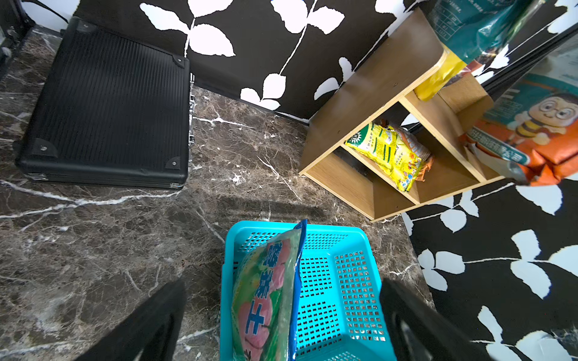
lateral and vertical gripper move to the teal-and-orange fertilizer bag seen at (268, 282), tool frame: Left 0.017 metres, down 0.102 metres
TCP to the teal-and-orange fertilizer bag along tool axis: 0.080 metres
